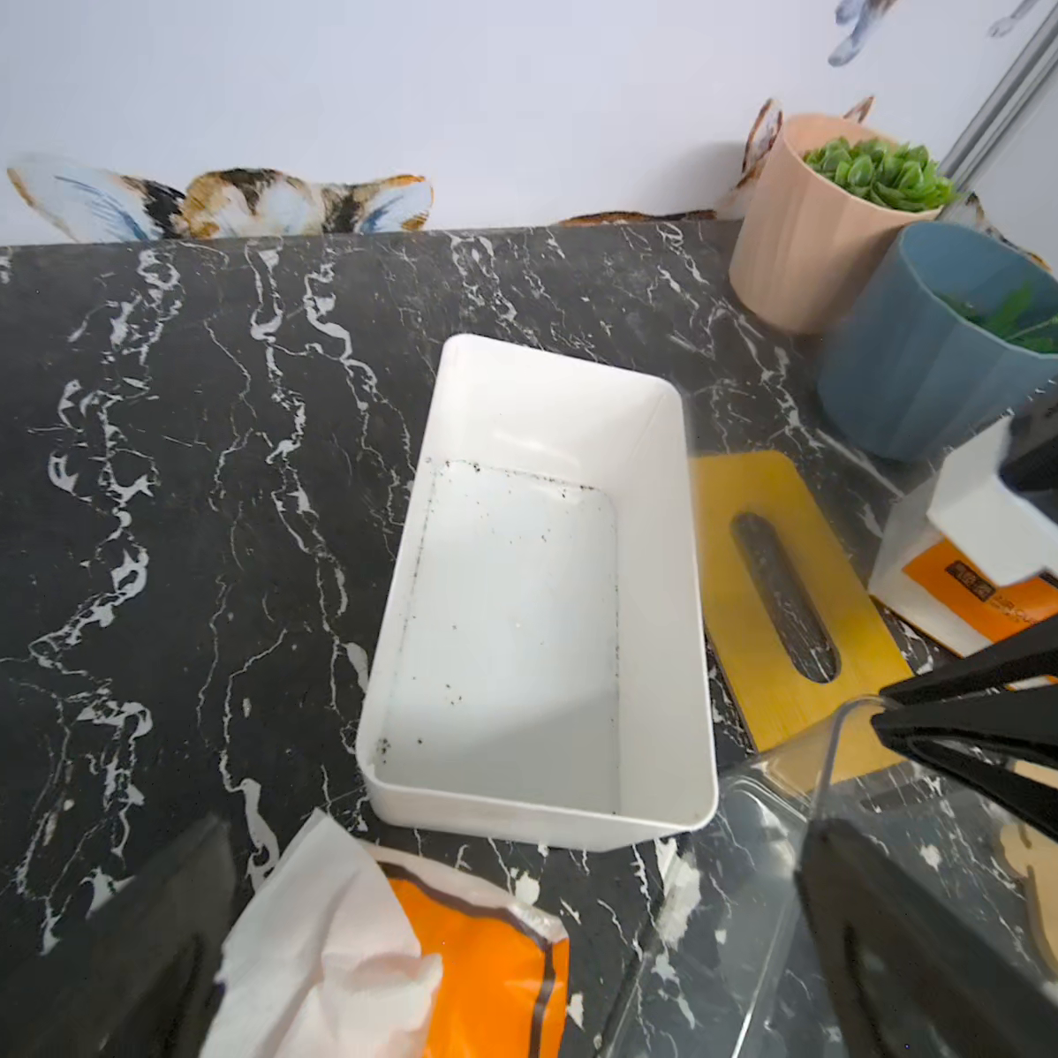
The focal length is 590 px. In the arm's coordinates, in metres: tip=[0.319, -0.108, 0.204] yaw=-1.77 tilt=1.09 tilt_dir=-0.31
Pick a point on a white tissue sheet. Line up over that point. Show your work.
White tissue sheet: at (328, 978)
Where the gripper would land: (439, 909)
Offset right in the picture ≈ -0.033 m
Offset up in the picture ≈ -0.018 m
Picture right, in the arm's axes = (cos(yaw), sin(yaw)) = (cos(-1.77), sin(-1.77)) = (-0.198, -0.980)
Picture up, in the arm's axes = (-sin(yaw), cos(yaw)) = (0.980, -0.198)
Move = offset right × picture right + offset up × picture up = -0.033 × (-0.198, -0.980) + (-0.018) × (0.980, -0.198) = (-0.011, 0.036) m
New position = tip + move = (0.319, -0.108) + (-0.011, 0.036) = (0.308, -0.072) m
Length of the move = √((-0.011)² + 0.036²) = 0.038 m
Lined up already (within 0.02 m)? 0.038 ≥ 0.02, so no
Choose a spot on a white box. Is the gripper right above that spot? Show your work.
White box: at (535, 710)
Where the gripper would land: (439, 909)
Offset right in the picture ≈ 0.048 m
Offset up in the picture ≈ 0.085 m
Picture right, in the arm's axes = (cos(yaw), sin(yaw)) = (cos(-1.77), sin(-1.77)) = (-0.198, -0.980)
Picture up, in the arm's axes = (-sin(yaw), cos(yaw)) = (0.980, -0.198)
Move = offset right × picture right + offset up × picture up = 0.048 × (-0.198, -0.980) + 0.085 × (0.980, -0.198) = (0.074, -0.064) m
New position = tip + move = (0.319, -0.108) + (0.074, -0.064) = (0.393, -0.172) m
Length of the move = √(0.074² + (-0.064)²) = 0.098 m
Lined up (within 0.02 m)? 0.098 ≥ 0.02, so no
